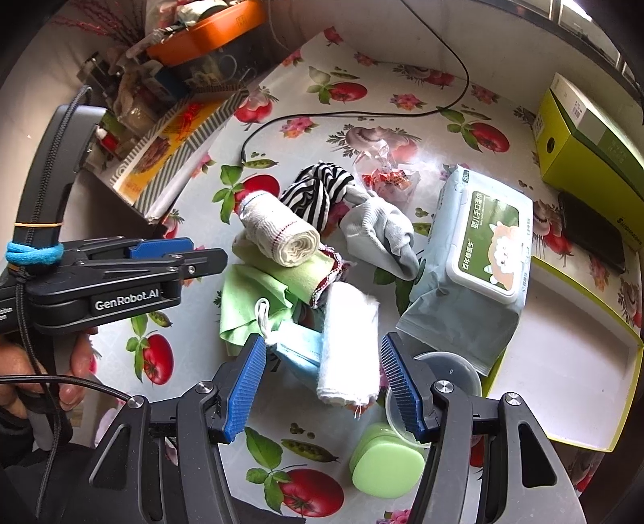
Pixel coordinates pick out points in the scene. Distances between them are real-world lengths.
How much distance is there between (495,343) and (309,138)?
336 millimetres

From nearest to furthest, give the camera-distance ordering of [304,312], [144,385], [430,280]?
1. [430,280]
2. [304,312]
3. [144,385]

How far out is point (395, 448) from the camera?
134mm

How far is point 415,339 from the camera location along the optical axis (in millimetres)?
210

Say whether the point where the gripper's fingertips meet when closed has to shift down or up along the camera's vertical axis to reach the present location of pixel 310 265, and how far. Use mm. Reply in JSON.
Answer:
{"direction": "up", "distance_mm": 44}

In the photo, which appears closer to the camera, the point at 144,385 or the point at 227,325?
the point at 227,325

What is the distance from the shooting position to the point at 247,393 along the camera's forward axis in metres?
0.089

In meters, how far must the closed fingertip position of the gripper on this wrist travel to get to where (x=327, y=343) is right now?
0.050

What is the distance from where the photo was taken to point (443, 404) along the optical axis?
0.069 meters

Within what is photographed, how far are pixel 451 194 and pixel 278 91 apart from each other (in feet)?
1.139

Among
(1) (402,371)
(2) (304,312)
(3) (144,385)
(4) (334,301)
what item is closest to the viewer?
(1) (402,371)

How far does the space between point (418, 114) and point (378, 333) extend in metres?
0.321

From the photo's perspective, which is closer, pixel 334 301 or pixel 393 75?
pixel 334 301

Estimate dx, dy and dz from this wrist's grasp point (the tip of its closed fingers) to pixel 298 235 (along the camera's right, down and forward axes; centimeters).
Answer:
(-1.9, -6.6, 5.9)

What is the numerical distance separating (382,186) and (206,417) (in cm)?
24.4

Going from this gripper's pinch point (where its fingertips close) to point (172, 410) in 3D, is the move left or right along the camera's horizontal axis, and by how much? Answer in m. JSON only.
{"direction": "left", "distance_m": 0.054}

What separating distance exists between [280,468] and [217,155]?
433 mm

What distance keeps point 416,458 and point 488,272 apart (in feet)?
0.468

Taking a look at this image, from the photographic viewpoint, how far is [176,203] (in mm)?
335

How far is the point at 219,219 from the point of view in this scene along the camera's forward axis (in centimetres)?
30.5

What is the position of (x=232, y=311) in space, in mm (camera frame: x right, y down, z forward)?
(-80, 34, 211)

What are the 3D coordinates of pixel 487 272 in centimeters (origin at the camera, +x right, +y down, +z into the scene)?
(12.1, -0.1, 15.1)

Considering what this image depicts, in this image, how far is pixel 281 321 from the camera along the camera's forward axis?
195mm

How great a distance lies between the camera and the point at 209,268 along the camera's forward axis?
16.3 centimetres

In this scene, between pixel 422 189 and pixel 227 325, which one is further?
pixel 422 189

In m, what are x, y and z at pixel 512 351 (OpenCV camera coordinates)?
(0.187, 0.076, 0.181)

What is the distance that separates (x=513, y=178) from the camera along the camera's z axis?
0.238 m
